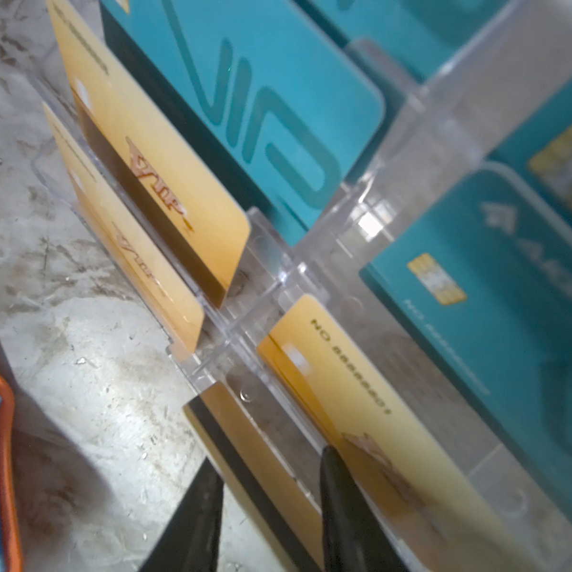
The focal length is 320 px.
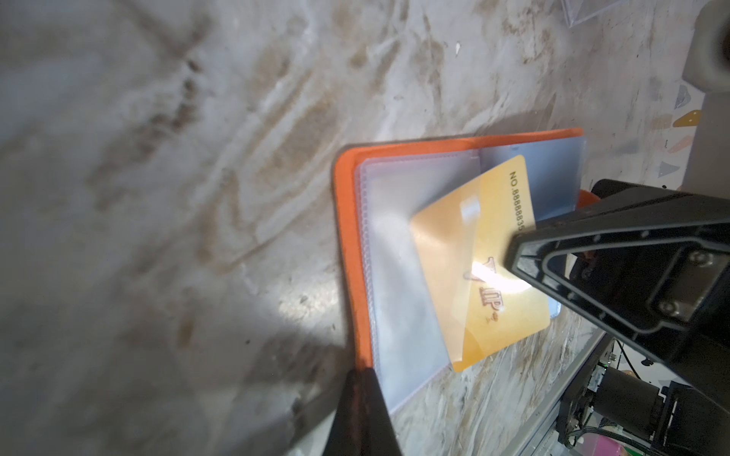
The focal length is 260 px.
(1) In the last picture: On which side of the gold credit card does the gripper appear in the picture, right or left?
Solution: Left.
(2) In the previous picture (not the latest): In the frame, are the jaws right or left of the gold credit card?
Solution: Right.
